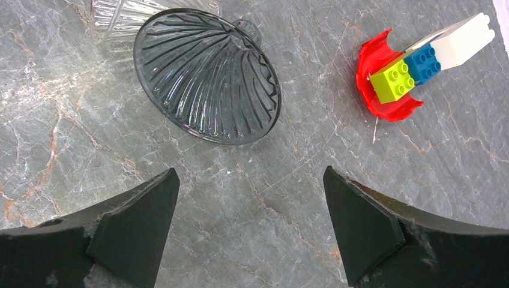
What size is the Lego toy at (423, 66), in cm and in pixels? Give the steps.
Real size ≈ 3.1 cm
Opposite edges: (416, 51), (430, 78)
Size in the image = √((430 − 416)² + (78 − 51)²) = 30 px
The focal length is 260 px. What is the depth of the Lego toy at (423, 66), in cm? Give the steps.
Distance = focal length × real size / size in the image = 260 × 3.1 / 30 = 26.9 cm
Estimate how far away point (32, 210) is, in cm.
18.3
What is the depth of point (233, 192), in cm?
23.9
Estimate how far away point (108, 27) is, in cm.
20.6
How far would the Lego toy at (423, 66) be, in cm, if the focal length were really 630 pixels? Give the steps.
Distance = focal length × real size / size in the image = 630 × 3.1 / 30 = 65.1 cm
